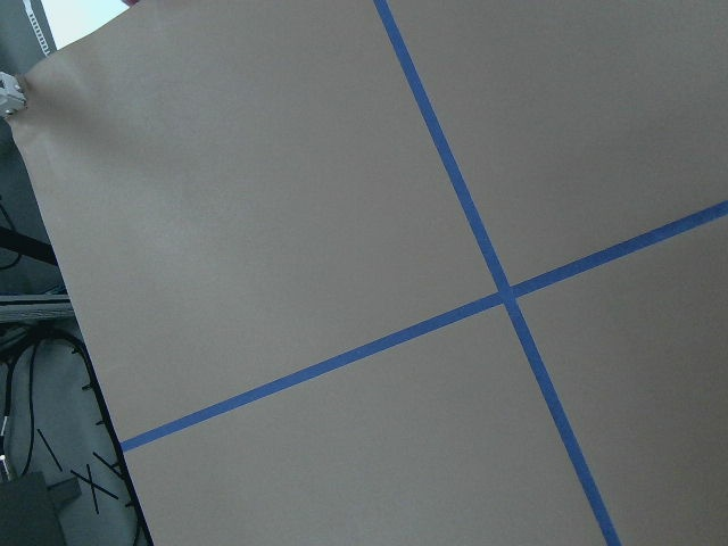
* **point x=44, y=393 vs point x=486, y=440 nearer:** Point x=486, y=440.
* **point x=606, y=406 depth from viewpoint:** 40.6 centimeters.
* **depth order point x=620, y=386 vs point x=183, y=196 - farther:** Point x=183, y=196.
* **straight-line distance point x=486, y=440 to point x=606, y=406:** 9.6 centimeters.
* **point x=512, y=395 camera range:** 42.4 centimeters.
